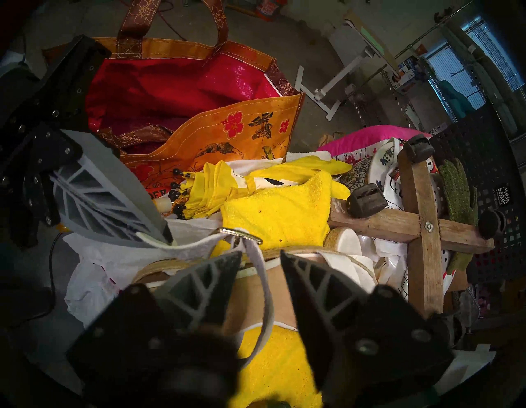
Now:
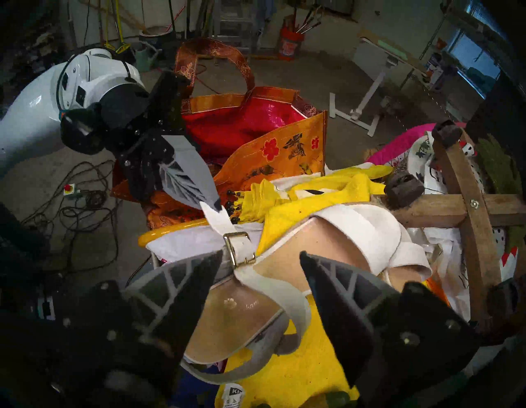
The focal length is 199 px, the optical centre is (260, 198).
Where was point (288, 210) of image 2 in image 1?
[247, 208]
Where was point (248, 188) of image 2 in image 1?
[200, 168]
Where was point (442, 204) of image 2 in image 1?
[398, 221]
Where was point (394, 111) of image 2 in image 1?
[356, 101]
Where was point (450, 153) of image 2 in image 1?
[415, 169]
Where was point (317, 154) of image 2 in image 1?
[283, 139]
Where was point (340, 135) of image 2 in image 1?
[301, 113]
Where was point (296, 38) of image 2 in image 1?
[279, 0]
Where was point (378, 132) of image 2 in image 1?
[336, 118]
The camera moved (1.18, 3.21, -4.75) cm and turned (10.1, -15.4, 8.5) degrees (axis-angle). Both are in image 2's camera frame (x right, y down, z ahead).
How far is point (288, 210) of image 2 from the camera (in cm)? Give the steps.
Same point in image 1: (247, 208)
Lens distortion: small
With the camera's turn undone = (247, 208) rotated by (-10.1, 15.4, -8.5) degrees = (306, 242)
Parallax in y = 242 - 210 = 32 px
Pixels from centre = 242 - 198 = 44 px
Depth = (focal length * move down - pixels from centre * move ahead) / parallax = (199 * 3.21 - 44 * (-4.75)) / 32 = (638.79 - (-209)) / 32 = 847.79 / 32 = 26.5 cm
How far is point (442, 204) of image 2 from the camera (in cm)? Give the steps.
Same point in image 1: (398, 221)
Lens distortion: too large to triangulate
Estimated depth ≈ 25.3 cm
